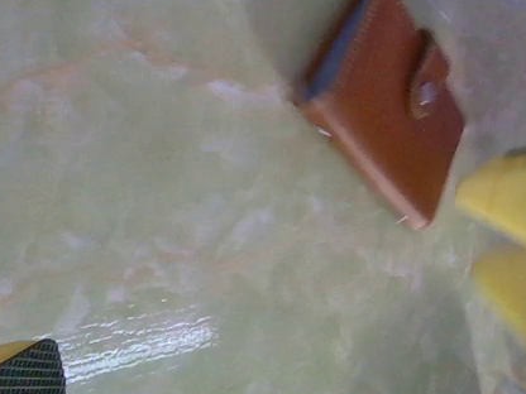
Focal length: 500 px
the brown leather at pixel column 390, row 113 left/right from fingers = Right by 0.040 meters
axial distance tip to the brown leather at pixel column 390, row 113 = 0.144 meters
